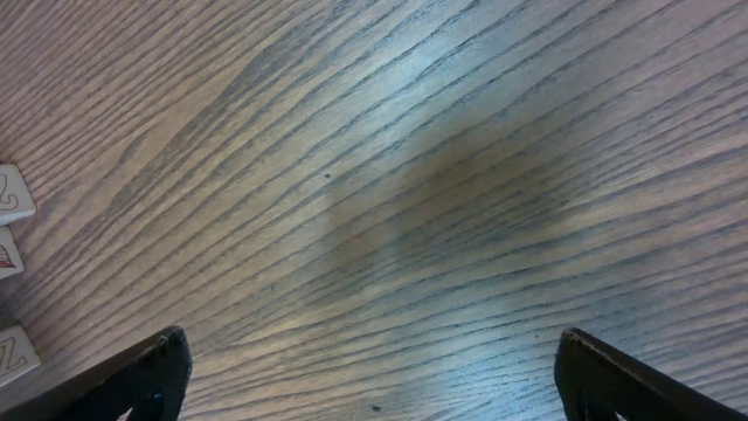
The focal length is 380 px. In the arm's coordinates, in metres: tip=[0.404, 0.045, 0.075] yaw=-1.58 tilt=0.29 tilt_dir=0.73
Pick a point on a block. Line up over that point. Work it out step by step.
Block: at (21, 209)
Going straight down, the gripper lands at: (406, 248)
Error right in the image ≈ -0.217 m
Error up in the image ≈ 0.007 m
Image right, in the arm's axes = (cos(yaw), sin(yaw)) = (cos(-1.58), sin(-1.58)) = (-0.009, -1.000)
Image up, in the arm's axes = (-sin(yaw), cos(yaw)) = (1.000, -0.009)
Move = error right × image right + error up × image up = -0.217 × (-0.009, -1.000) + 0.007 × (1.000, -0.009) = (0.009, 0.217) m
Target = tip + move = (0.404, 0.045) + (0.009, 0.217) = (0.413, 0.262) m
Length of the move = √(0.009² + 0.217²) = 0.217 m
Lined up to begin with (within 0.02 m)? 0.217 ≥ 0.02, so no
